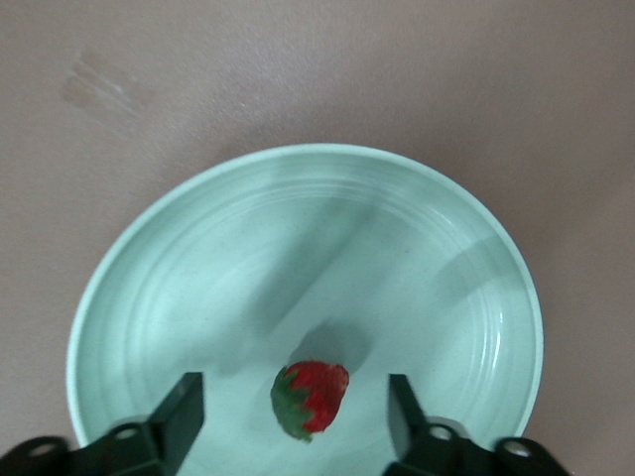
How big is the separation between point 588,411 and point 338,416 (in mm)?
142

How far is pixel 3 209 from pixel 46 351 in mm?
64

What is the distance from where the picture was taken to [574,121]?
0.174m

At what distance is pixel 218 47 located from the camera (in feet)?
0.497

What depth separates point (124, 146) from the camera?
155 millimetres

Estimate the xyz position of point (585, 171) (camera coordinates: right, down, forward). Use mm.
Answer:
(125, -34, 180)

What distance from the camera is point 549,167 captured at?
6.99 inches

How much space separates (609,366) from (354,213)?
0.549 feet

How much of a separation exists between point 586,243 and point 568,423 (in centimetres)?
10.3

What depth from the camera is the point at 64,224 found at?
0.522 feet

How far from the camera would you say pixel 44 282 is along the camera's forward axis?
0.163 m

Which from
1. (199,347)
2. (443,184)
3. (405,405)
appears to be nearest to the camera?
(405,405)

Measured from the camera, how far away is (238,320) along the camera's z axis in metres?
0.170

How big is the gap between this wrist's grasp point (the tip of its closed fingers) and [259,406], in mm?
28

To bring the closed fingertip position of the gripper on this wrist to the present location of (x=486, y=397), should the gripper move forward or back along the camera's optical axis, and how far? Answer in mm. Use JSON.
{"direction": "forward", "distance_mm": 19}

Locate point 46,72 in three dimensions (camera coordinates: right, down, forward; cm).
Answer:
(-10.6, -6.5, 14.7)

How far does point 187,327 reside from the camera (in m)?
0.167

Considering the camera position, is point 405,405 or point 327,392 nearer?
point 405,405

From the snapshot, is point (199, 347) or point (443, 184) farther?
point (199, 347)

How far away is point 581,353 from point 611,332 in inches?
0.75

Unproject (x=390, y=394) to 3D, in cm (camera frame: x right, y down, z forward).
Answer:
(2.7, 5.9, 14.9)

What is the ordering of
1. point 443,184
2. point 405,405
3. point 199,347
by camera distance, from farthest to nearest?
point 199,347, point 443,184, point 405,405

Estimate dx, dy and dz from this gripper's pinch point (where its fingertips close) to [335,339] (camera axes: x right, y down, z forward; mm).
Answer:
(17, -17, 13)

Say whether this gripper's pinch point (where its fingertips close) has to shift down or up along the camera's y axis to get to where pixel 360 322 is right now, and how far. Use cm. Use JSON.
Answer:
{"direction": "up", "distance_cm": 2.5}

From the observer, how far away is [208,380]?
0.571ft

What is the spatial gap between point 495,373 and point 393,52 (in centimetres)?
15.2
